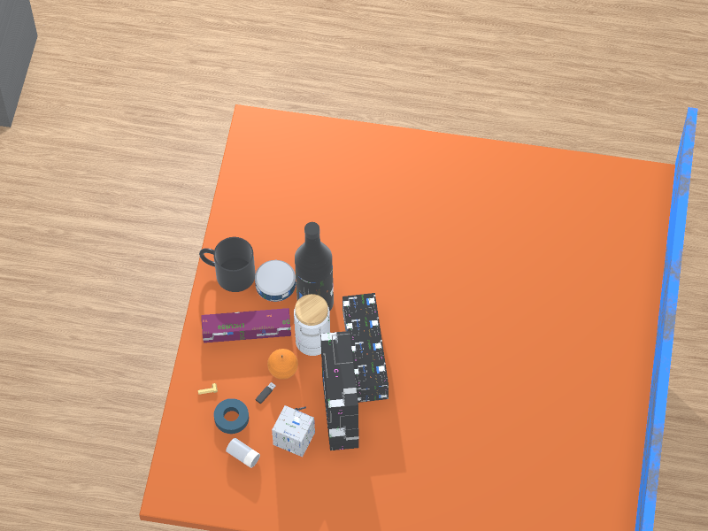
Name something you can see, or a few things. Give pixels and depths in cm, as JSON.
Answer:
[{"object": "jar", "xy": [311, 323], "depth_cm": 426.5}, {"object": "mug", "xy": [232, 264], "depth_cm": 449.3}]

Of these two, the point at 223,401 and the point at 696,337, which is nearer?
the point at 223,401

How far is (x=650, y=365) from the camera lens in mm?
4373

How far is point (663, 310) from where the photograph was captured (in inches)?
169.16

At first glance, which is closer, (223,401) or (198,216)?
(223,401)

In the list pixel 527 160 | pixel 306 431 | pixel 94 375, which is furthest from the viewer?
pixel 94 375

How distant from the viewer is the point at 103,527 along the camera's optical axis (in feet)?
17.088

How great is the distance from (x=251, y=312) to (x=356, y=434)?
36.1 centimetres

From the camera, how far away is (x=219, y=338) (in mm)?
4393

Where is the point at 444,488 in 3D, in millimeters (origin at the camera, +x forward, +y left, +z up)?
(4240, -180, -444)

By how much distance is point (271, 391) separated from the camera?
4.343m

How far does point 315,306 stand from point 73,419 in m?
1.277

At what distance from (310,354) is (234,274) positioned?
0.748 feet

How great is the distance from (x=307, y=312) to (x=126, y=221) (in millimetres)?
1470

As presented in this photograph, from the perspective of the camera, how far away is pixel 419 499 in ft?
13.876

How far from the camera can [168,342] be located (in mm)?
5459

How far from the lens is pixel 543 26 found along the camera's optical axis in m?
5.940

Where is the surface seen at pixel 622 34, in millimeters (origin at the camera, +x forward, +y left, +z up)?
(5925, -746, 643)
